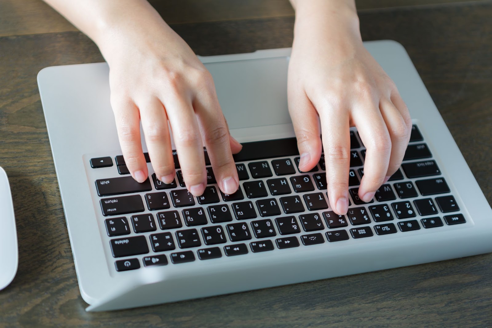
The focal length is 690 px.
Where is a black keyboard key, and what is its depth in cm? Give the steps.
Position in the image: (121, 186)
Opposite edges: (96, 186), (151, 186)
Size in the image = 151 − 96 = 55 px
Real size ≈ 4.2 cm
Distance from the camera = focal length × real size / size in the image = 690 × 4.2 / 55 = 52.7 cm
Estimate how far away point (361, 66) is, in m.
0.597
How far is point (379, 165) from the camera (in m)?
0.547
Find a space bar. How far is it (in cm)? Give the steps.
Position in the image: (267, 150)
Opposite edges: (232, 155), (296, 145)
Size in the image = √((296 − 232)² + (155 − 145)²) = 65 px
Real size ≈ 5.3 cm
Distance from the camera = focal length × real size / size in the image = 690 × 5.3 / 65 = 56.3 cm
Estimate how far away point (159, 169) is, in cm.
52.5
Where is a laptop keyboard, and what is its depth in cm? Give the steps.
Position in the image: (262, 205)
Opposite edges: (99, 217), (450, 193)
Size in the image = √((450 − 99)² + (217 − 193)²) = 352 px
Real size ≈ 27.0 cm
Distance from the camera = focal length × real size / size in the image = 690 × 27.0 / 352 = 52.9 cm
